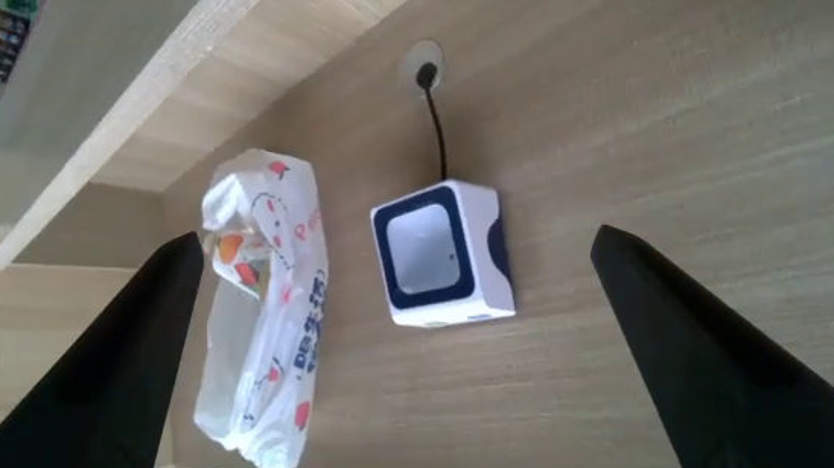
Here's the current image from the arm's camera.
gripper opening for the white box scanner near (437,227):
10.3cm.
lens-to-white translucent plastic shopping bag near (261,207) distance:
48.8cm.
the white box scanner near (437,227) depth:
39.6cm.
